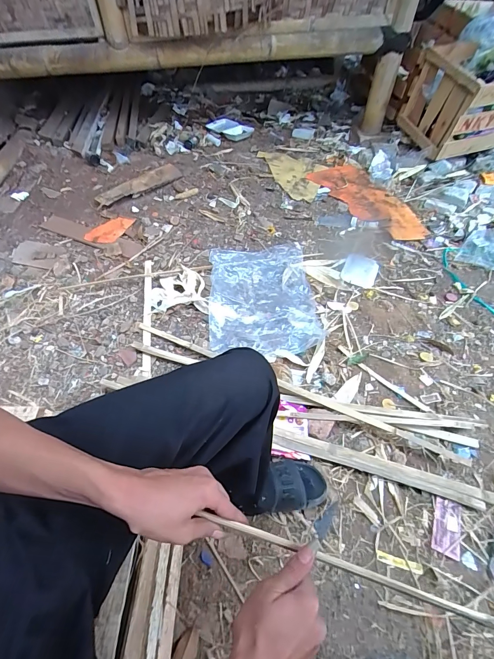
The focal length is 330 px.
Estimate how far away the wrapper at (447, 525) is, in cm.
74.0
